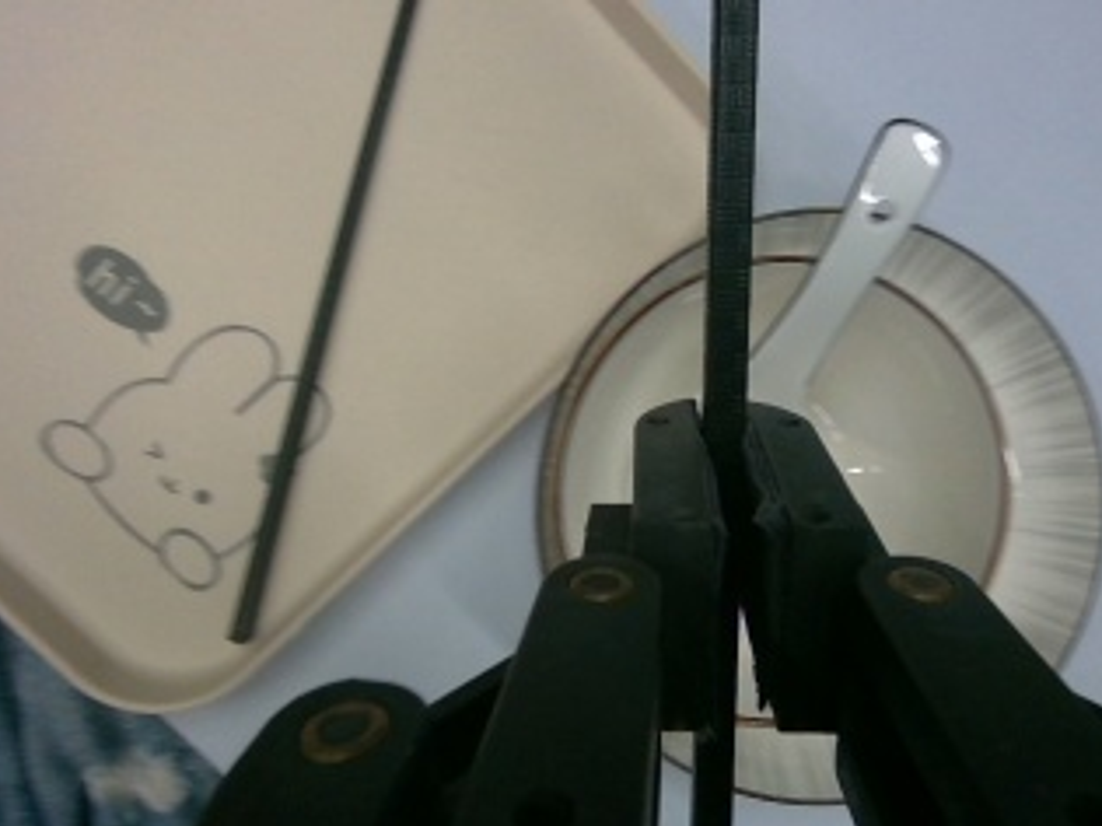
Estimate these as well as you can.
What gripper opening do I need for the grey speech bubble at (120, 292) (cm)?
1.7 centimetres
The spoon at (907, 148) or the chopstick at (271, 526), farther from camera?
the chopstick
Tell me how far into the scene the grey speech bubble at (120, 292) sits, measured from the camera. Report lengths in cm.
23.4 centimetres
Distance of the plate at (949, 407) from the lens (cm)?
20.2 centimetres
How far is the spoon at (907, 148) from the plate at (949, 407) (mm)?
69 millimetres
